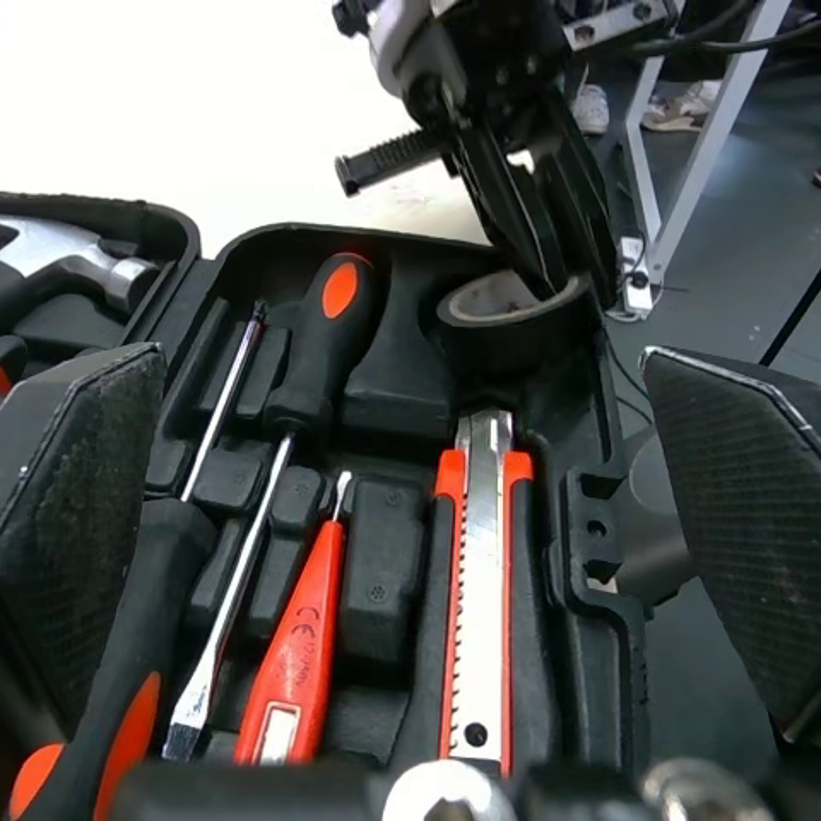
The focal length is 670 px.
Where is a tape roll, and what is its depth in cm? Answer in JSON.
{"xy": [496, 329], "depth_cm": 20.9}
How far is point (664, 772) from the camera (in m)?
0.052
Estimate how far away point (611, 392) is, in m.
0.206
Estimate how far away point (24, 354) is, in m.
0.229
